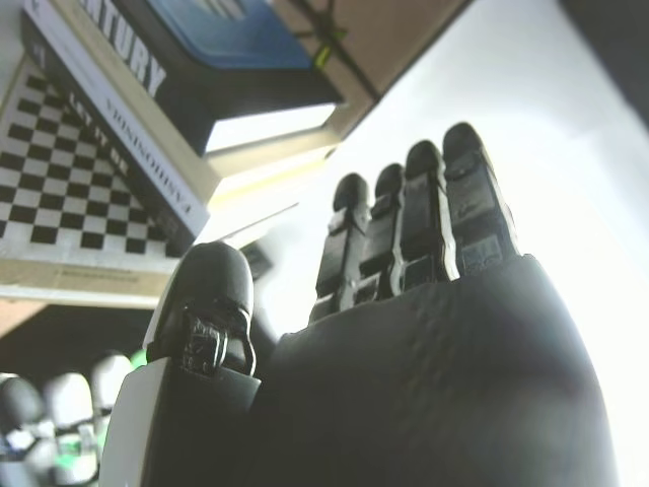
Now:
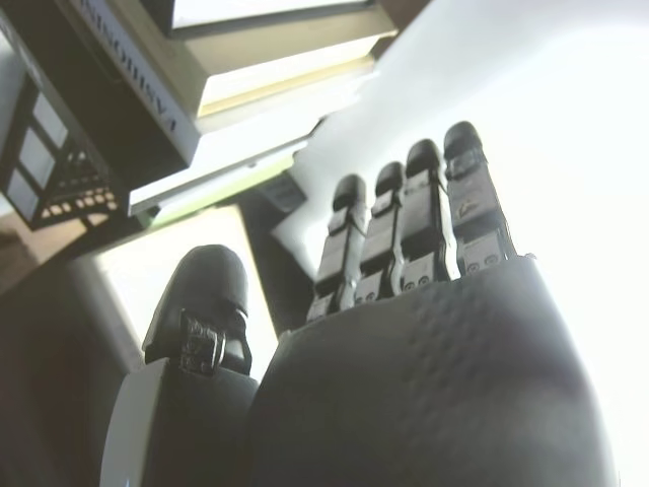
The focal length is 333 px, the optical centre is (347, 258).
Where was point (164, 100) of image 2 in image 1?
[184, 193]
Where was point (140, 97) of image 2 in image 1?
[161, 190]
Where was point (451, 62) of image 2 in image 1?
[383, 160]
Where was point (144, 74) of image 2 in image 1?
[169, 176]
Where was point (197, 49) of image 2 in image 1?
[215, 163]
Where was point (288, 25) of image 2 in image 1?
[269, 146]
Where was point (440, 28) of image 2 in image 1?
[373, 137]
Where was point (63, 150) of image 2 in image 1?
hidden
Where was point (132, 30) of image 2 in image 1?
[164, 149]
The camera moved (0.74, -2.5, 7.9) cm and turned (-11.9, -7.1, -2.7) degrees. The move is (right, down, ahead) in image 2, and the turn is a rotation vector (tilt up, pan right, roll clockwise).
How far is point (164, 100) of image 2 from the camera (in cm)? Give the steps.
In image 1: (184, 193)
Lens distortion: small
With the camera's turn undone = (184, 193) rotated by (11.9, 7.1, 2.7) degrees = (229, 116)
Parallax in x = 229 − 164 = 65 px
Pixels from centre = 229 − 347 = -118 px
Depth = (focal length × move right − pixels from centre × move ahead) ÷ parallax = (333 × 0.74 − (-118) × 7.9) ÷ 65 = (246.42 − (-932.2)) ÷ 65 = 1178.62 ÷ 65 = 18.1 cm
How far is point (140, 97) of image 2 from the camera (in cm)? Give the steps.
In image 1: (161, 190)
Lens distortion: small
With the camera's turn undone = (161, 190) rotated by (11.9, 7.1, 2.7) degrees = (207, 112)
Parallax in x = 207 − 140 = 67 px
Pixels from centre = 207 − 347 = -140 px
Depth = (focal length × move right − pixels from centre × move ahead) ÷ parallax = (333 × 0.74 − (-140) × 7.9) ÷ 67 = (246.42 − (-1106)) ÷ 67 = 1352.42 ÷ 67 = 20.2 cm
